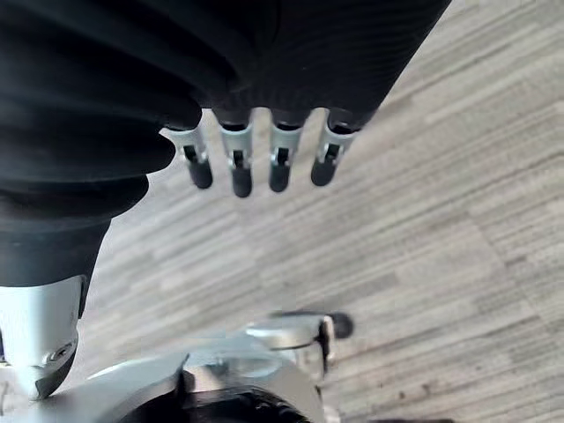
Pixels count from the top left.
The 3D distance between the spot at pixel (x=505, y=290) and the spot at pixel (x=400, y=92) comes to 496 mm.
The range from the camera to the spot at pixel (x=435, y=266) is 544 mm.
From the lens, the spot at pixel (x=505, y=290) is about 495 mm away.
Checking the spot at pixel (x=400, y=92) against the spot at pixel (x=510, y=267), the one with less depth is the spot at pixel (x=510, y=267).
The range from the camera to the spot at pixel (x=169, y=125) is 74 mm.
